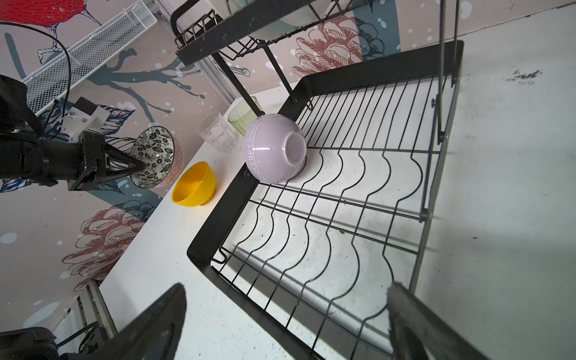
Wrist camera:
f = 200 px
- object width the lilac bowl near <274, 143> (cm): 9.6
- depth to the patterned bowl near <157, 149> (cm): 39.9
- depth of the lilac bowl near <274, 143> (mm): 295
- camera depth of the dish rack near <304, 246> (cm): 28.3
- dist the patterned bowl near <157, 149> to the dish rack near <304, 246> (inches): 13.3
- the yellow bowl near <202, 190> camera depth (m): 0.458
